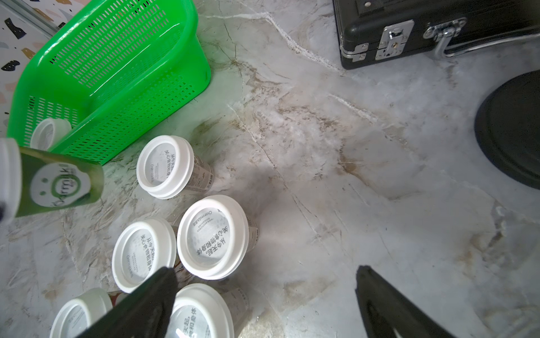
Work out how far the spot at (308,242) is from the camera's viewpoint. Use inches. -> 8.6 in
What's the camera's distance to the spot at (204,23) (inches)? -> 15.3 in
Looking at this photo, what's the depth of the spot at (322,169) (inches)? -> 9.2 in
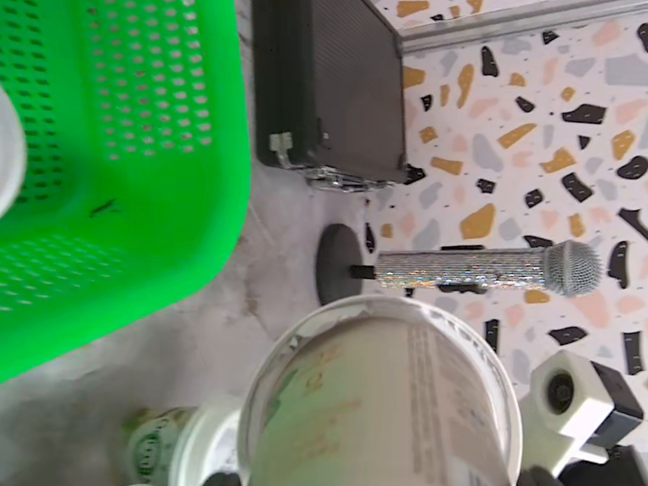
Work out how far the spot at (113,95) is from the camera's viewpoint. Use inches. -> 11.8 in
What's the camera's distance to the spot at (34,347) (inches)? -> 7.5 in
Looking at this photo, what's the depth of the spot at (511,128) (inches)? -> 28.5 in
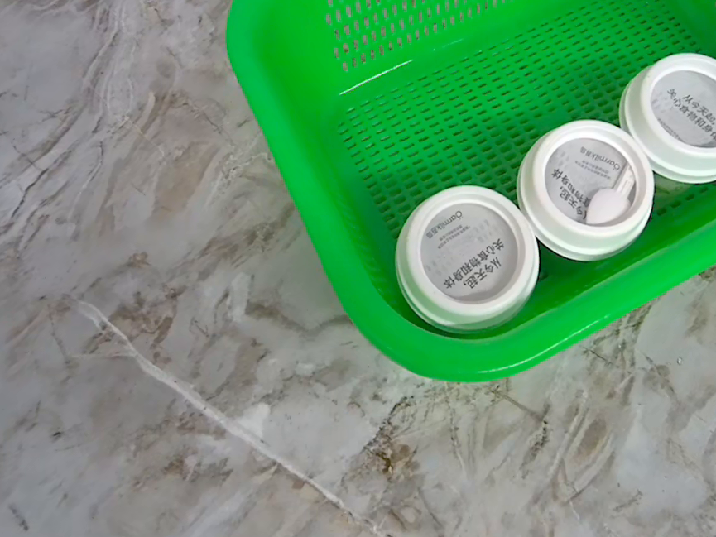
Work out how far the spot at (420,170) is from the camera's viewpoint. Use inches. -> 14.6 in
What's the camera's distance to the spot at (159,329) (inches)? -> 14.1 in
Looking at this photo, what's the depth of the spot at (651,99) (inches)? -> 11.5 in
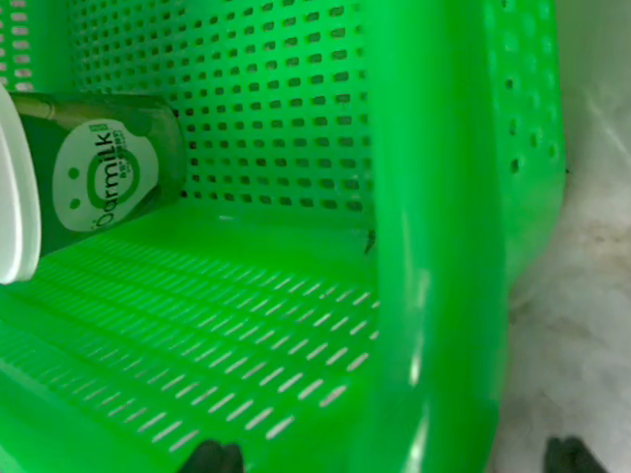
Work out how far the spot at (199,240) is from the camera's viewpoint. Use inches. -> 10.1 in
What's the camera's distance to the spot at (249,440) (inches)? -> 5.8 in
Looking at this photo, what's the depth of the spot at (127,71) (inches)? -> 12.2 in
